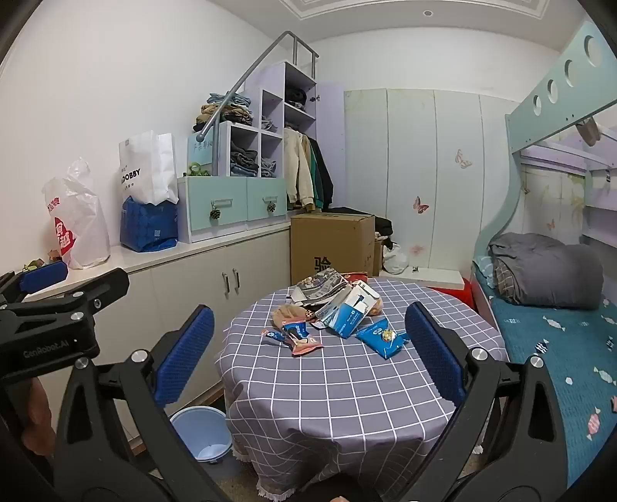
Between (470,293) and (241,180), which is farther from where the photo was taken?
(470,293)

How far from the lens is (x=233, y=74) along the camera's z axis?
4.692ft

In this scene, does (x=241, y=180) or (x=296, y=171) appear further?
(x=296, y=171)

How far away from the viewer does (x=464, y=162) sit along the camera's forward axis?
148.8 centimetres

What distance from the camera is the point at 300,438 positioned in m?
0.223

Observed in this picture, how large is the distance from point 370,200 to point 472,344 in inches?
64.21

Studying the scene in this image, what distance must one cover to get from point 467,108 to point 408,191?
35.36 inches

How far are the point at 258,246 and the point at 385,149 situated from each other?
1272mm

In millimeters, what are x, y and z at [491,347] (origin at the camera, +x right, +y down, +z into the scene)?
(351, 212, 322)

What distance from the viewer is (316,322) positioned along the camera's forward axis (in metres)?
0.485

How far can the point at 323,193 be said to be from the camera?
1.674 meters

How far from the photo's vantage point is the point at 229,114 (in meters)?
1.103

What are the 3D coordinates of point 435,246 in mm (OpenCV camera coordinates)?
(1002, 74, 1710)

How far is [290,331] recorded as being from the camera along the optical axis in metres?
0.419

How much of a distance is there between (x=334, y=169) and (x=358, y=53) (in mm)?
1170

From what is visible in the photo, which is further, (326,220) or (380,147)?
(380,147)

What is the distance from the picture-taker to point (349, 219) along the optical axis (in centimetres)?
127.2

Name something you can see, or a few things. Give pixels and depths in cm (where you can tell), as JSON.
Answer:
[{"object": "printed paper packet", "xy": [319, 287], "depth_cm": 55.7}, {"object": "crumpled tan bag", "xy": [287, 312], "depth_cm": 46.6}, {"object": "round table", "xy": [347, 386], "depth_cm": 30.0}, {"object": "white cupboards", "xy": [193, 285], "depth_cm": 86.2}, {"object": "blue bin", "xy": [200, 436]}, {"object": "torn blue-and-white carton", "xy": [347, 312], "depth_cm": 44.8}]
